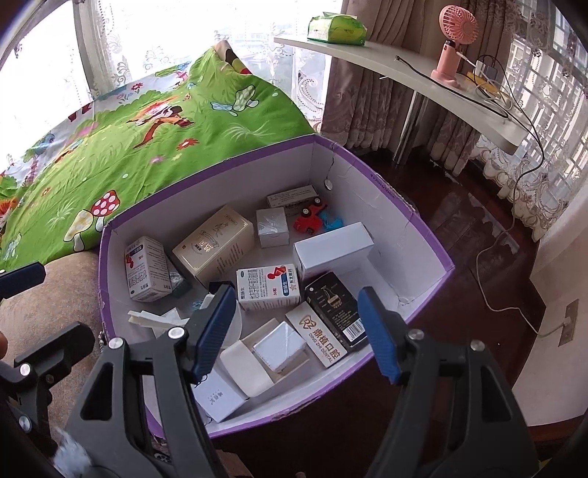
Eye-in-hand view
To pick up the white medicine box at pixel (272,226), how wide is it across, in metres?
0.040 metres
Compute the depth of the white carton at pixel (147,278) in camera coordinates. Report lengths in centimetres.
20.3 centimetres
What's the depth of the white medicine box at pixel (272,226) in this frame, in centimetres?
29.6 centimetres
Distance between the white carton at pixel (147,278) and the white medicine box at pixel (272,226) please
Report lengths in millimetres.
169 millimetres
